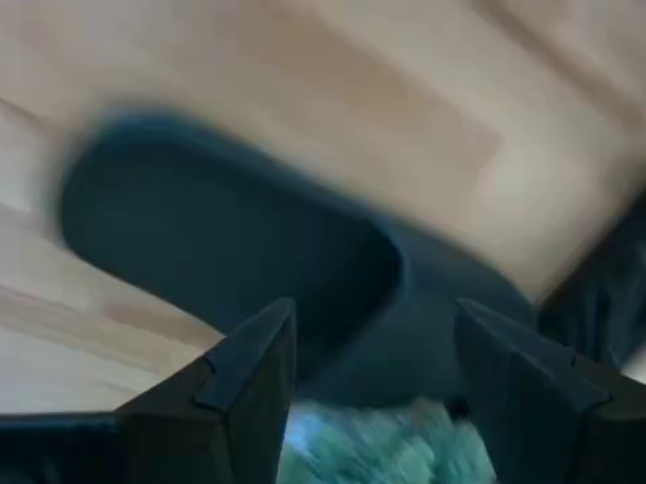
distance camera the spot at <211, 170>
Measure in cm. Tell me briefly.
Along the camera's viewing axis, the spot at <211, 170> is 19.9 cm out.

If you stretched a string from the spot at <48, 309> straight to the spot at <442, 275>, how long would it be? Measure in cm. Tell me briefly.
Going straight from the spot at <48, 309> to the spot at <442, 275> covers 20.1 cm.

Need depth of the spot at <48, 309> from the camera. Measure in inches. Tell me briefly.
The camera is separated from the spot at <48, 309> by 8.9 in.

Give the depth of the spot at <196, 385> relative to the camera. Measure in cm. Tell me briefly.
The camera is separated from the spot at <196, 385> by 6.3 cm.

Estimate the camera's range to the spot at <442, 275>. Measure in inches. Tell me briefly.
The spot at <442, 275> sits 9.0 in from the camera.

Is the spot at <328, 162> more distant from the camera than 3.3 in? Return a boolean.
True

